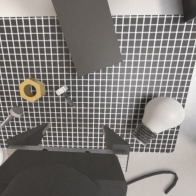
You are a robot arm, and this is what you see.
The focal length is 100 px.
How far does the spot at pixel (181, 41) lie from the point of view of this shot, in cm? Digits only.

16.3

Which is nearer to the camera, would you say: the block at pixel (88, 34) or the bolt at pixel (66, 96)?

block

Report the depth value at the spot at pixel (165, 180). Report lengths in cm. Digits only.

22.4

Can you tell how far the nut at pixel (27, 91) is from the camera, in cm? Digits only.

15.1

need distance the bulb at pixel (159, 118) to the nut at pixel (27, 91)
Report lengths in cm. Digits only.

19.9

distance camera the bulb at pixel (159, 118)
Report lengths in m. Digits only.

0.144

